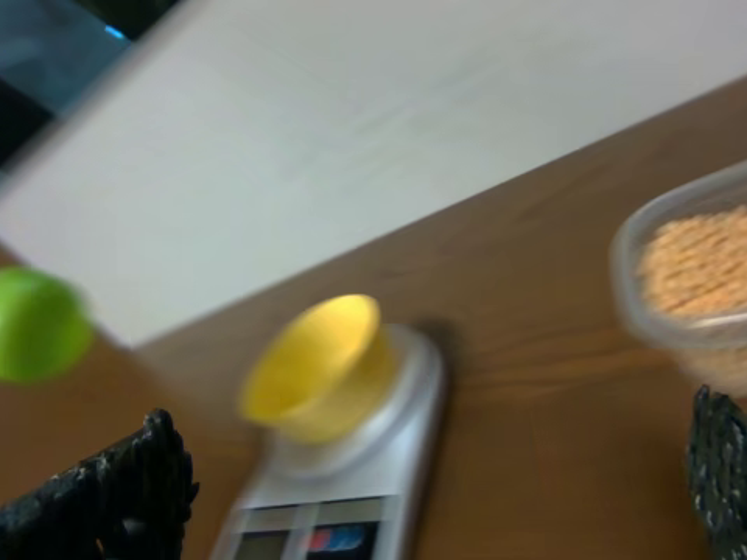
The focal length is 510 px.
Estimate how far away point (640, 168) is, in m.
0.484
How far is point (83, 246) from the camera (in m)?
0.869
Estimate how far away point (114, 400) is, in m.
0.842
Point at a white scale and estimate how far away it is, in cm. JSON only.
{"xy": [327, 504], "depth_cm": 33.6}
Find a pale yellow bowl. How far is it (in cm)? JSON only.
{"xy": [302, 381], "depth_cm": 40.7}
